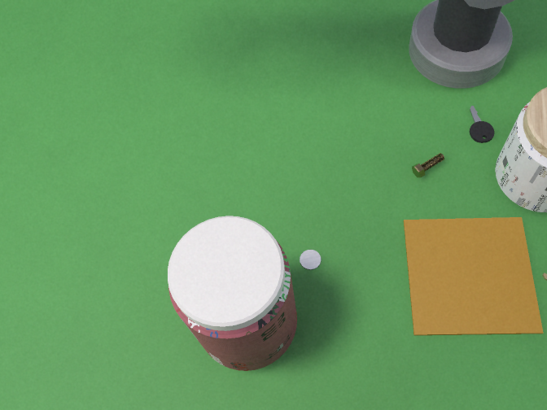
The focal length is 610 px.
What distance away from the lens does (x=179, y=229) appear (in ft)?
1.906

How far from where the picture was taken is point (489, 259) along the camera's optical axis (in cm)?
54.0

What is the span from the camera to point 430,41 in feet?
2.014

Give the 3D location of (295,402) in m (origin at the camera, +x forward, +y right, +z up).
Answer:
(0.503, 0.018, -0.163)

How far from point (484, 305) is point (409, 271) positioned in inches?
2.74

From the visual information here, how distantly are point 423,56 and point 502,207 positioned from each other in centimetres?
17.2

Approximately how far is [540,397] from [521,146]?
0.675 ft

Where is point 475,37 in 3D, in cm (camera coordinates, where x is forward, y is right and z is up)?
(58.7, 19.6, 16.3)

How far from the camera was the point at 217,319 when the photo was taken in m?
0.399

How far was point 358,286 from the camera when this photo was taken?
54.2cm

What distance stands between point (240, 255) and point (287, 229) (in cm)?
15.9

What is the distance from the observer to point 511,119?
0.607 m

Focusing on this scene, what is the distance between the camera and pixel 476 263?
1.771 ft

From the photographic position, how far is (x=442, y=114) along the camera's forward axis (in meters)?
0.616

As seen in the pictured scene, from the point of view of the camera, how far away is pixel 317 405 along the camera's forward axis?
0.500m

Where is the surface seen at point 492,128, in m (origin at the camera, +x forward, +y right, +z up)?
(0.600, 0.218, 0.076)

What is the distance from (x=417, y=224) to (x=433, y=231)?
16 millimetres
